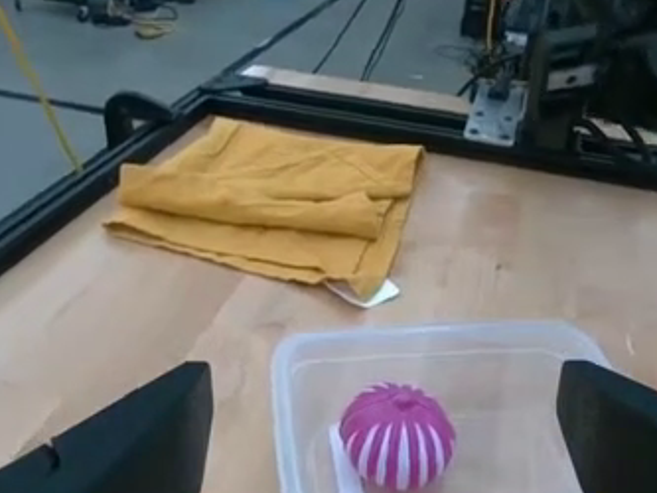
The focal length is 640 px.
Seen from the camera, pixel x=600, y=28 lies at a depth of 43.2 cm.
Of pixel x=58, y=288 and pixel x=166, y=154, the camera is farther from pixel x=166, y=154.
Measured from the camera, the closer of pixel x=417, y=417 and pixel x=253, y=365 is pixel x=417, y=417.
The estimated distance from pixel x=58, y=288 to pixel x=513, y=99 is 50.7 cm.
